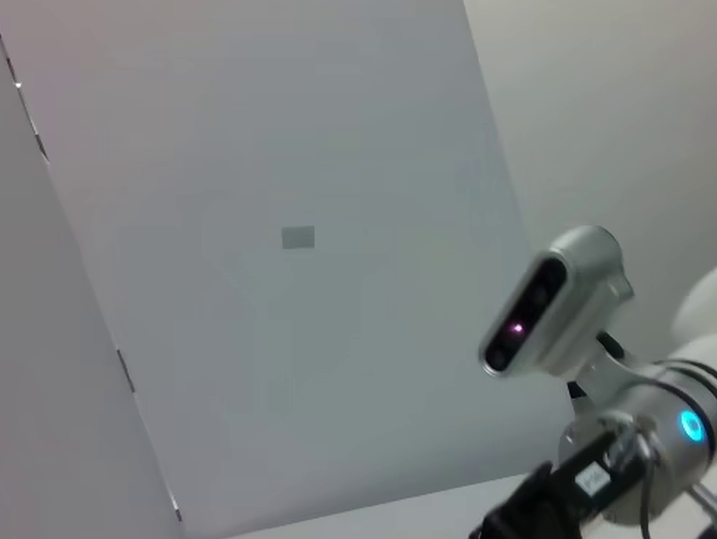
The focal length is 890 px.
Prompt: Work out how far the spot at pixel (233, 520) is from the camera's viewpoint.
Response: Approx. 87.8 centimeters

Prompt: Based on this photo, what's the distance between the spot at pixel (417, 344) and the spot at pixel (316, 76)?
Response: Approx. 26.4 centimeters

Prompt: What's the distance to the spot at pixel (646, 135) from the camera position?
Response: Approx. 101.6 centimeters

